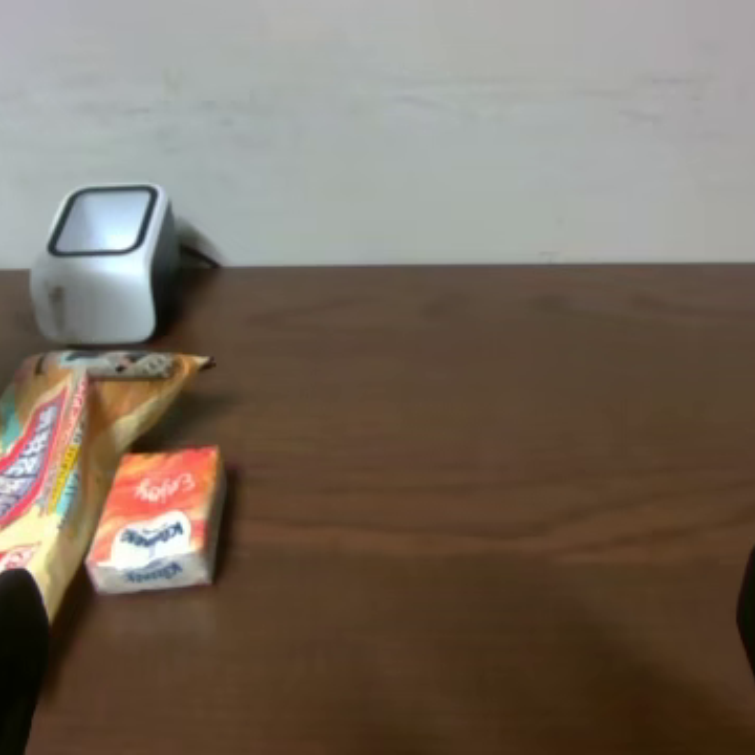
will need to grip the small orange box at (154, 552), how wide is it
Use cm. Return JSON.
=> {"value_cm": 5.3}
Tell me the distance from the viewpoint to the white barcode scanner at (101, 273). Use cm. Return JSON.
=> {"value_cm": 47.4}
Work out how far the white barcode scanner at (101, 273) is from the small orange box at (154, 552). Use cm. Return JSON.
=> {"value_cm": 25.6}
